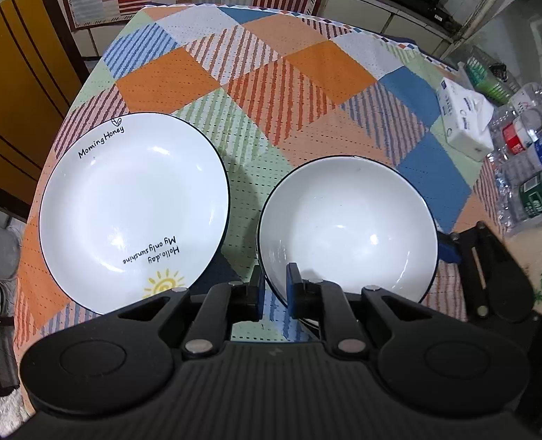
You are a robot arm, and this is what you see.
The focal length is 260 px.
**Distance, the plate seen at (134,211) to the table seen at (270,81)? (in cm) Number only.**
25.1

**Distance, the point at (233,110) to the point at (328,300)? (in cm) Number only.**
28.7

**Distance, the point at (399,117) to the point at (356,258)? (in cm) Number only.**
29.3

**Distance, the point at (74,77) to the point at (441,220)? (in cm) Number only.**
76.3

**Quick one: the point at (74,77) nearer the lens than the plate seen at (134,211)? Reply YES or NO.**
NO

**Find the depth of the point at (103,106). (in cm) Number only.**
28.3

